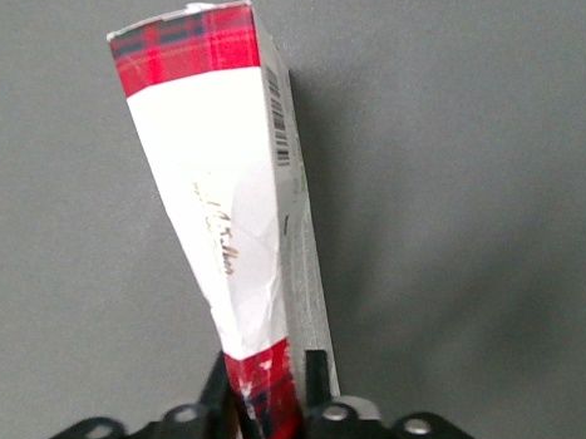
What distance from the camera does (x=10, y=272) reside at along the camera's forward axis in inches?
10.04

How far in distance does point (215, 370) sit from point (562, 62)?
0.649ft

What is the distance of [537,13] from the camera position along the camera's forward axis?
213 millimetres

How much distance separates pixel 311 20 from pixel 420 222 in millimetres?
107

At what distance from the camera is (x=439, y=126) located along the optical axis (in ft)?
0.734

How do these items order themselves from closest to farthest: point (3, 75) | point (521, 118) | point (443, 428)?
point (443, 428) → point (521, 118) → point (3, 75)

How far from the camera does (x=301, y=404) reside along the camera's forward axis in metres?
0.133

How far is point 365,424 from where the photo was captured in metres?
0.118

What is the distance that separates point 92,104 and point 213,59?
14.5 centimetres

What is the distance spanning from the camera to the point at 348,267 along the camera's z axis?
23.6 cm

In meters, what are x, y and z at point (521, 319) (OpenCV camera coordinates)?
(0.109, 0.048, 0.229)

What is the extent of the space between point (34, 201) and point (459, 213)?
21.1cm

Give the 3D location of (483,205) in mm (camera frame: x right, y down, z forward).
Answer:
(89, -7, 225)

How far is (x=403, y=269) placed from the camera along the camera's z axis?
233 mm

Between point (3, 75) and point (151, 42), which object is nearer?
point (151, 42)

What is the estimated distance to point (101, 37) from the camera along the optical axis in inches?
9.33

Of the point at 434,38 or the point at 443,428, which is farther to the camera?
the point at 434,38

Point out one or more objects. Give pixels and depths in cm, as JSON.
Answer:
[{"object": "red cookie box", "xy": [230, 223], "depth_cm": 12.4}]
